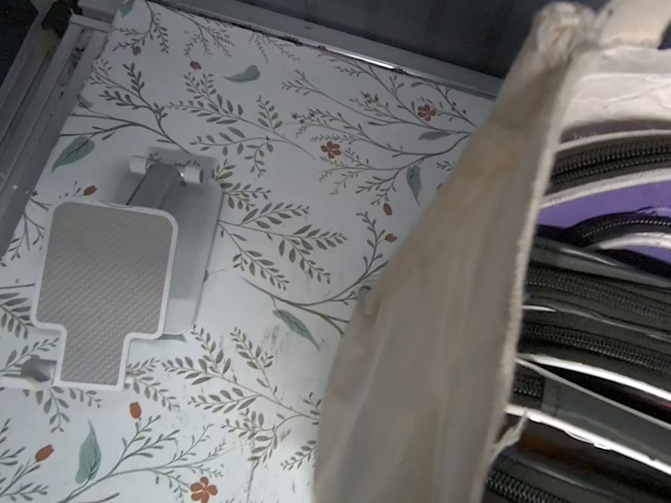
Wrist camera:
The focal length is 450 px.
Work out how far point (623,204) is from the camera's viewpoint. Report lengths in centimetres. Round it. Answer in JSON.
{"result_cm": 14}
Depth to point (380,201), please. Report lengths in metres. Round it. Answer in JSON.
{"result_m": 0.36}
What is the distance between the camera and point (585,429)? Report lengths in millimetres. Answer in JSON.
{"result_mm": 126}
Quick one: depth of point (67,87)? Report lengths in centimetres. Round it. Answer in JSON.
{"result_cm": 42}
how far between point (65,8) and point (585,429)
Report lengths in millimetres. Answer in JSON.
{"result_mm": 506}
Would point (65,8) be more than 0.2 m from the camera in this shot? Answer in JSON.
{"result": true}
